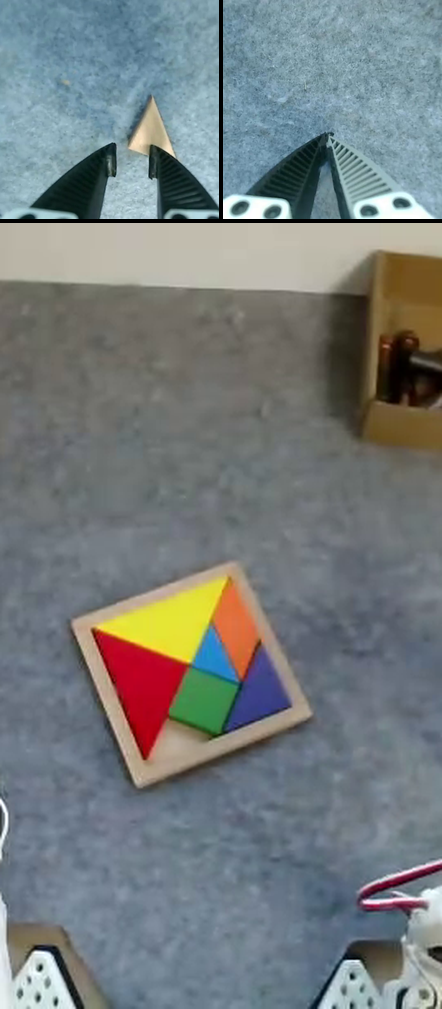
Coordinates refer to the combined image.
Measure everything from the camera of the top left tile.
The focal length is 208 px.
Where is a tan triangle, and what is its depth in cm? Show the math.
Position in the image: (150, 129)
Opposite edges: (129, 139), (164, 125)
Size in pixels = √((164 - 129)² + (139 - 125)²) = 38 px
Actual size ≈ 2.3 cm
Distance from the camera = focal length × actual size / size in pixels = 208 × 2.3 / 38 = 12.6 cm
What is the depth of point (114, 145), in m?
0.123
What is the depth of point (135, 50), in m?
0.104
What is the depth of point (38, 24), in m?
0.102
